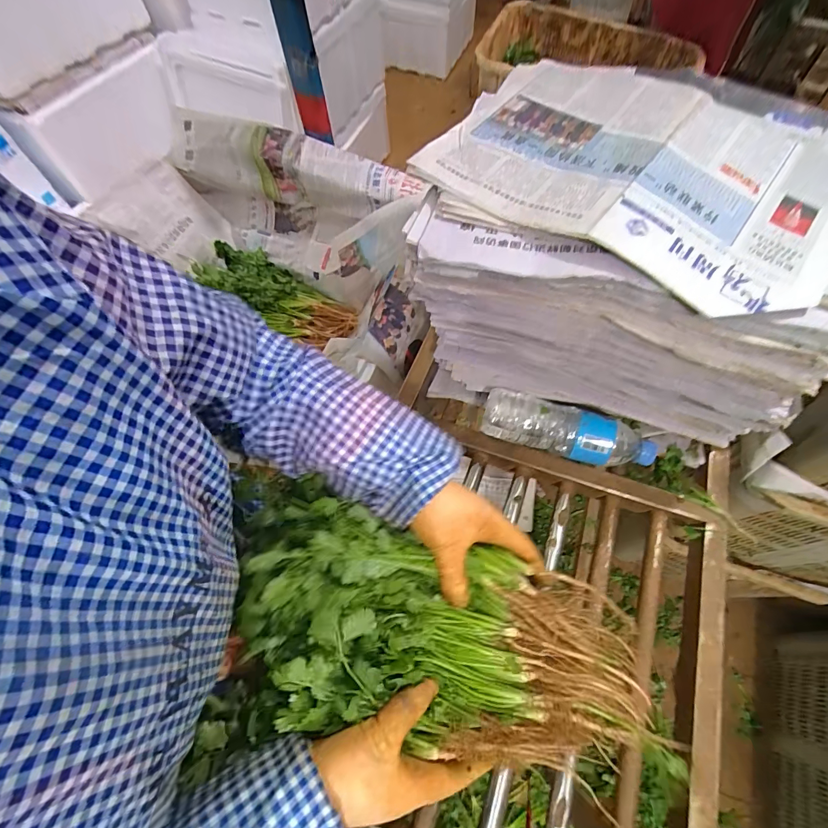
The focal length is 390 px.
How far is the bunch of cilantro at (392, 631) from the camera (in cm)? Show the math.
Edges: (194, 733), (652, 730)
Real span ≈ 39.9 cm
Span in pixels = √((652 − 194)² + (733 − 730)²) = 458 px
Depth = focal length × real span / span in pixels = 390 × 39.9 / 458 = 34.0 cm
